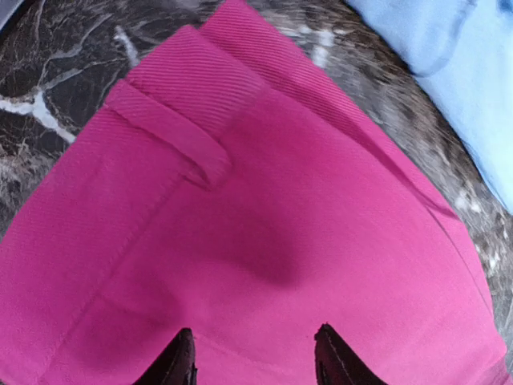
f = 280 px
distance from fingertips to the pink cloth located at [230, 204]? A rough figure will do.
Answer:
about 52 mm
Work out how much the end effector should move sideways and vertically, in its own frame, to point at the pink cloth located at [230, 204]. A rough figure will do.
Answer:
left 10 mm; up 42 mm
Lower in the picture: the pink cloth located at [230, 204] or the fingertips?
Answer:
the fingertips
